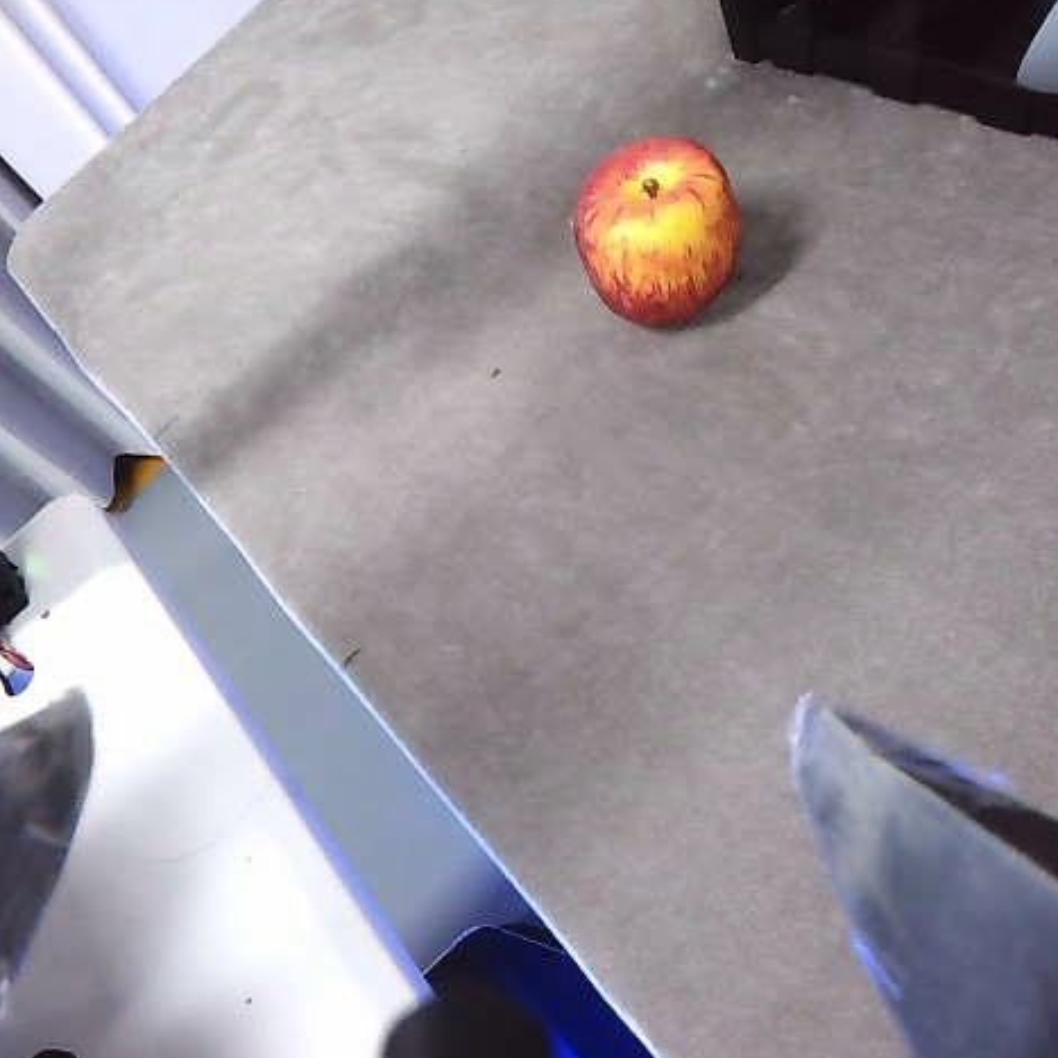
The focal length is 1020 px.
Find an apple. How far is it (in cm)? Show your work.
Position in the image: (655, 214)
Opposite edges: (630, 143), (688, 317)
Size in the image = sqrt((688 - 630)**2 + (317 - 143)**2) = 183 px
Physical size ~ 7.9 cm
Depth = focal length * physical size / size in the image = 1020 * 7.9 / 183 = 44.0 cm
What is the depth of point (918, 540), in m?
0.368
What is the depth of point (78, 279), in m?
0.725
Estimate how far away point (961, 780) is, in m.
0.110
